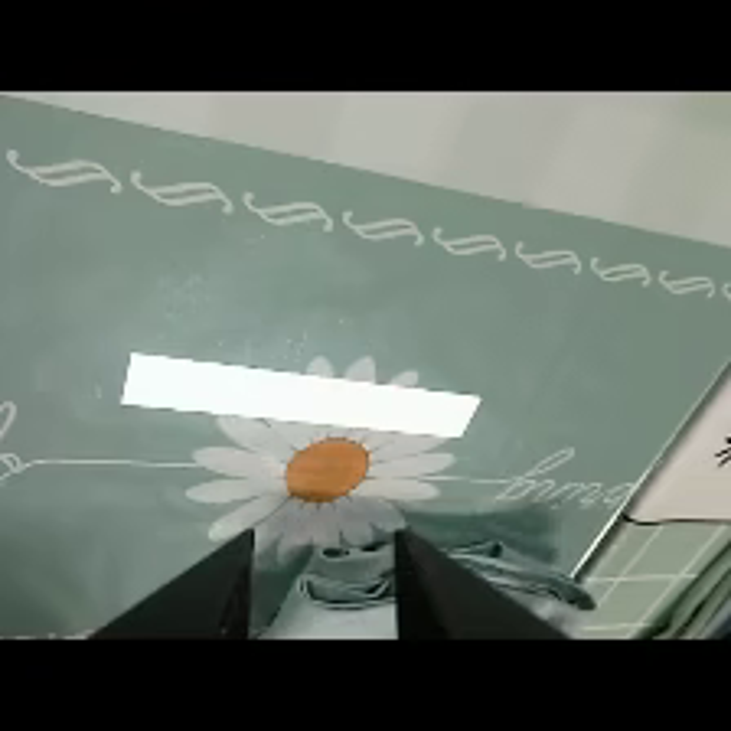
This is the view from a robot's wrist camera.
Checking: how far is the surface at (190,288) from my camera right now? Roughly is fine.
That's 11 inches.

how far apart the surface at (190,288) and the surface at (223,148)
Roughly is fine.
About 2 inches apart.

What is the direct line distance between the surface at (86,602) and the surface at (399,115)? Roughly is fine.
Approximately 11 inches.

